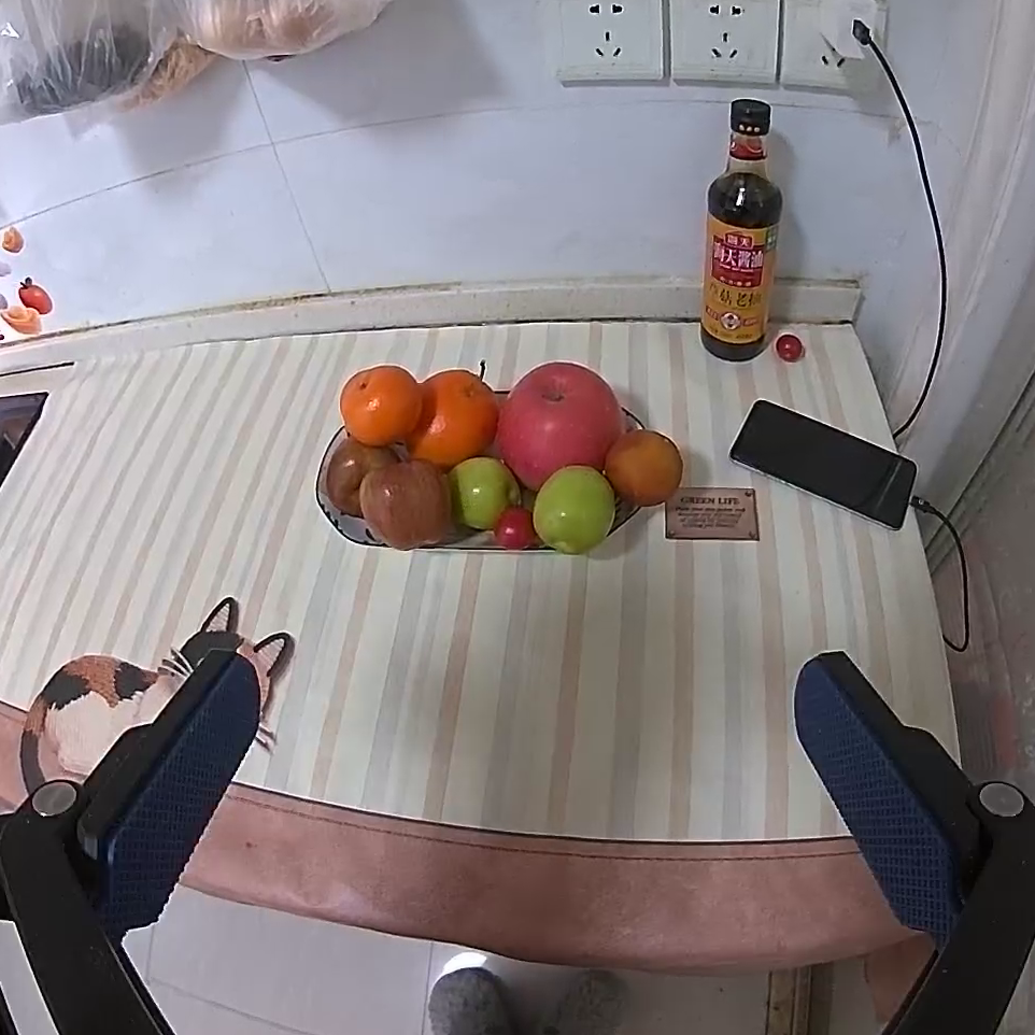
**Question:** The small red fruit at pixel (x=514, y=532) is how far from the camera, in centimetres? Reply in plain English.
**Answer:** The camera is 47.0 cm from the small red fruit at pixel (x=514, y=532).

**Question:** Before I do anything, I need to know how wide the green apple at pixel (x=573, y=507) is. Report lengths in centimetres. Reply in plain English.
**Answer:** Just about 5.3 cm.

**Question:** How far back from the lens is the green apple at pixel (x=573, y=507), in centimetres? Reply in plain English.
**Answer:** Estimated at 44.1 cm.

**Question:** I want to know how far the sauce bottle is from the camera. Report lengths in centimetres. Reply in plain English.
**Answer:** 47.9 cm or so.

